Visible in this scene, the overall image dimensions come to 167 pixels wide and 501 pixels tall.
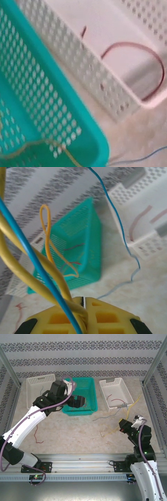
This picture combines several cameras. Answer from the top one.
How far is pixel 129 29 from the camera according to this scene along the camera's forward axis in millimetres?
591

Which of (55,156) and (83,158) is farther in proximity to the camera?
(55,156)

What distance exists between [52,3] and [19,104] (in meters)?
0.224

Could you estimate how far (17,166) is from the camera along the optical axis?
1.257 ft

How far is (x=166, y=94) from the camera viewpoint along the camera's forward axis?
426 millimetres

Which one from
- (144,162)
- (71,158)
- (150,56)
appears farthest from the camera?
(150,56)

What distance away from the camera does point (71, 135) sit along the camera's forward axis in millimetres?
355

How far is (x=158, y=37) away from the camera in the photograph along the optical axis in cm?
57.9

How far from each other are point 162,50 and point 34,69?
0.962 ft

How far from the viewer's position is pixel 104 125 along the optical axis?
463 millimetres

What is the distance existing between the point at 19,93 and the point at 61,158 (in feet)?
0.366

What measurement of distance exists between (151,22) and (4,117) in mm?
333

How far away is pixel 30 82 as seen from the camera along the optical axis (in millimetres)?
392

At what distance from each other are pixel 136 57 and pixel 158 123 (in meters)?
0.133

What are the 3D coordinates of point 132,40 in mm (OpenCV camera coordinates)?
(93, -80, 579)

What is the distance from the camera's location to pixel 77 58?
457 millimetres

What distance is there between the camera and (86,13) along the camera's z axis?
57.7 cm

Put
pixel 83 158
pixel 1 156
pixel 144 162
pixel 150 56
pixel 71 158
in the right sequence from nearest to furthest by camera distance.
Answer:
pixel 83 158
pixel 71 158
pixel 1 156
pixel 144 162
pixel 150 56

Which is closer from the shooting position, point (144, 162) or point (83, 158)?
point (83, 158)

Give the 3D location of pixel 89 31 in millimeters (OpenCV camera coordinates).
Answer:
(10, -92, 554)

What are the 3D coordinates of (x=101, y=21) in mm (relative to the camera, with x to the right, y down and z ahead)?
(33, -116, 579)

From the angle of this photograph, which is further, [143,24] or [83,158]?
[143,24]

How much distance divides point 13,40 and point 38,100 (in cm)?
8.6
